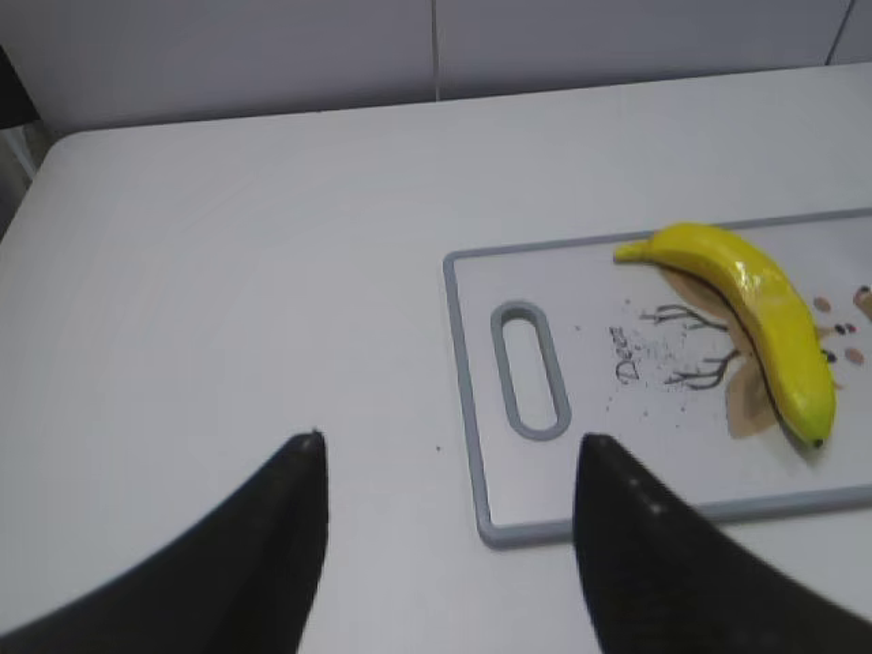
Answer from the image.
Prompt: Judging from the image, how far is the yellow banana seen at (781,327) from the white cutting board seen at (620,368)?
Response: 102 millimeters

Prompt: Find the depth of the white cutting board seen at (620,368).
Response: 450 millimeters

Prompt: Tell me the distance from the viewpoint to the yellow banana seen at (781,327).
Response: 429 millimeters

